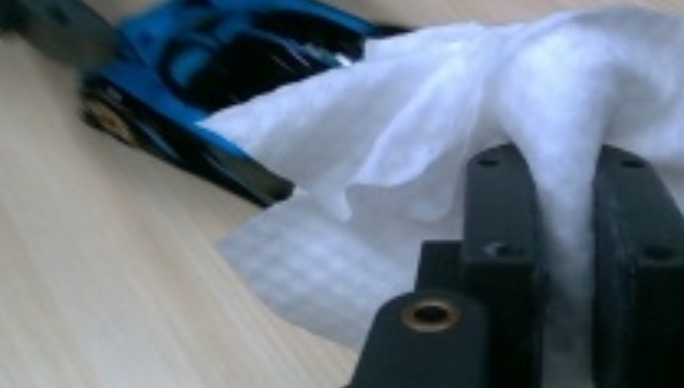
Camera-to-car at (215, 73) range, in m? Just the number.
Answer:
0.219
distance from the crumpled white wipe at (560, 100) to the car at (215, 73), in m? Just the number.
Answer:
0.145
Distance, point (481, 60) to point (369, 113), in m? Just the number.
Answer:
0.018
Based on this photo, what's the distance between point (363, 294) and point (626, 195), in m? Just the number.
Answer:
0.046
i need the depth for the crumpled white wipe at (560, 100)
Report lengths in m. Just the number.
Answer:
0.091
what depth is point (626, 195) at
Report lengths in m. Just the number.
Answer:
0.081
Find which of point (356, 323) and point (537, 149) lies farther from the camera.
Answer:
point (356, 323)
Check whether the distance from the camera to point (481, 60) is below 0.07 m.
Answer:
no
